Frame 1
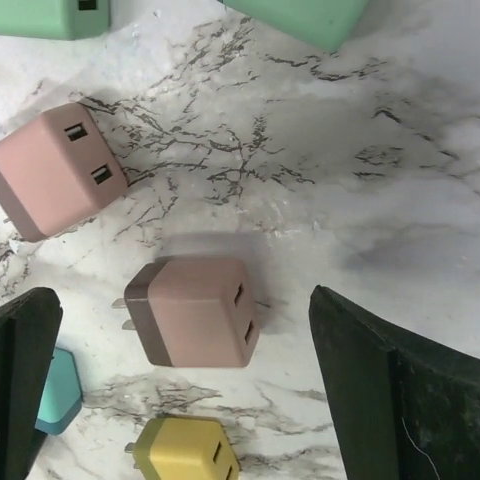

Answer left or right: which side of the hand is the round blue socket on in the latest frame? left
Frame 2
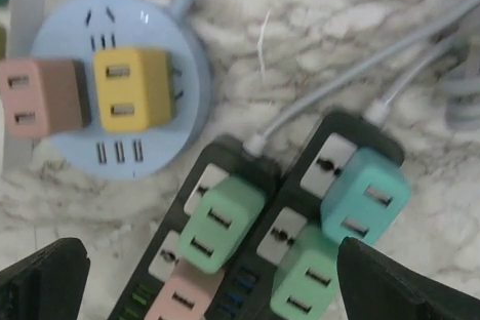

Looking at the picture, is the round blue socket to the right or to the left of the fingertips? left
